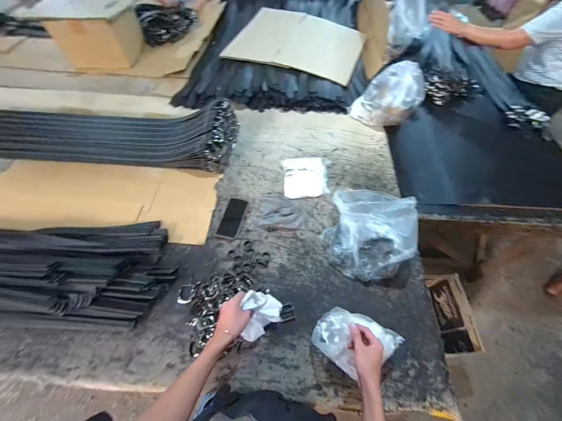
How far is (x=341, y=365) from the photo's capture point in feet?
2.02

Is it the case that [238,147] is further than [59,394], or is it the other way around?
[59,394]

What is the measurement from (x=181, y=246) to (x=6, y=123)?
94.2cm

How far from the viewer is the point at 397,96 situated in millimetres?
1032

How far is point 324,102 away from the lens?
118.3cm

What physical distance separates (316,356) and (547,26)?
1.78m

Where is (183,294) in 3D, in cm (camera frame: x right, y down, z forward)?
(-29.7, 25.4, 75.4)

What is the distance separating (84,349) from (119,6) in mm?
1806

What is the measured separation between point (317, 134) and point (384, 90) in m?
0.33

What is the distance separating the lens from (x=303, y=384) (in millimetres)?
641

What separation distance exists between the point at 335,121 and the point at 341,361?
3.282 feet

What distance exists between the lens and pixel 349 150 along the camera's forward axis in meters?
1.10

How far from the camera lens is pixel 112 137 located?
1.10 metres

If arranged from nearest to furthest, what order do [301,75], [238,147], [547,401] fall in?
[238,147] < [301,75] < [547,401]

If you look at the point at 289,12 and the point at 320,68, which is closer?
the point at 320,68

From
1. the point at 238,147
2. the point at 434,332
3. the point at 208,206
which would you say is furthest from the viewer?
the point at 238,147

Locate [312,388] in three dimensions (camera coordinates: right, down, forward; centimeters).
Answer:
(8.1, 45.8, 63.8)

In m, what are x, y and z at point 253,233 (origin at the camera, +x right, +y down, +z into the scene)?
(-0.097, 0.079, 0.867)

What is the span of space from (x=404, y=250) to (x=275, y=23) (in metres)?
1.56

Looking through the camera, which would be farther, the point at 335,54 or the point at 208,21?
the point at 208,21

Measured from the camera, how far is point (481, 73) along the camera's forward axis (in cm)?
143.0

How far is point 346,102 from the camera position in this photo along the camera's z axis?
1.20 metres

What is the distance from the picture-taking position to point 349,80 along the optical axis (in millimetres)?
1248
